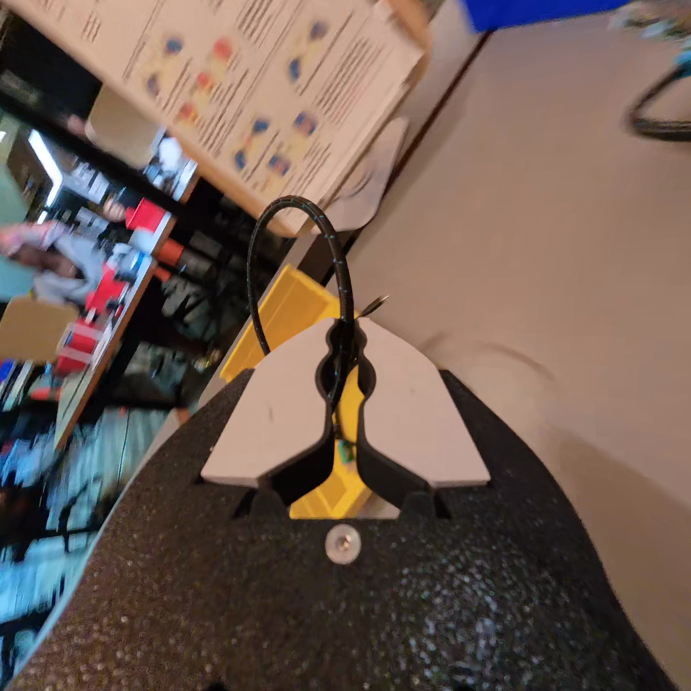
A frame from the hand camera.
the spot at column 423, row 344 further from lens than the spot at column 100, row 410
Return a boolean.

false

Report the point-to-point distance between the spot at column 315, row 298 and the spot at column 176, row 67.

approx. 34.5 cm

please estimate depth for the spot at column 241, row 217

approx. 211.9 cm

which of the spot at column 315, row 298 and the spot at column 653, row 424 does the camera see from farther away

the spot at column 315, row 298

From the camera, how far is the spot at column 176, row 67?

approx. 36.9 cm

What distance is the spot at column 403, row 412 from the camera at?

approx. 7.9 cm

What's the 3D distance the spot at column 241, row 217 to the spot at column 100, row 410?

approx. 154.1 cm

